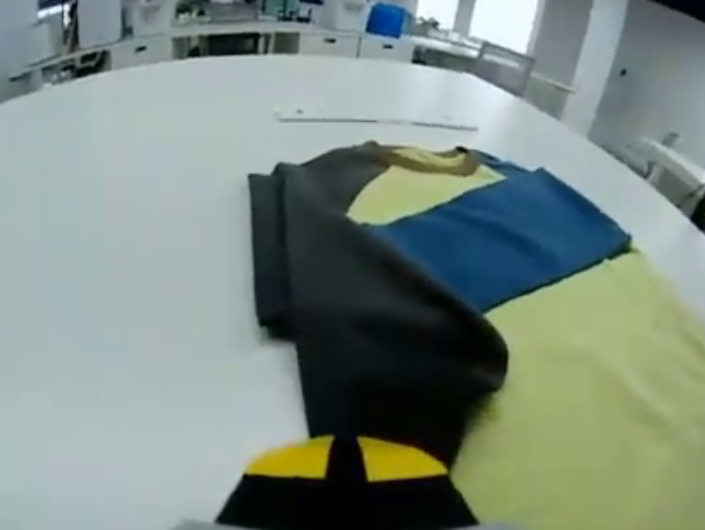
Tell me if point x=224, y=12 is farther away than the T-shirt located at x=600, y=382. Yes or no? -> yes
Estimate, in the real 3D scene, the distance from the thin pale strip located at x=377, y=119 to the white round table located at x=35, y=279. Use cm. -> Around 42.5 cm.
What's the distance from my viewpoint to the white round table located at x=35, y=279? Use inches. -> Depth: 6.8 in.
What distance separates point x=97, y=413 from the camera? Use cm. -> I'd estimate 12.3 cm.
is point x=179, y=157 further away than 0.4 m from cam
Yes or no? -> no
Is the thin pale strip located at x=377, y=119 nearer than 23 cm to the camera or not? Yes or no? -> no
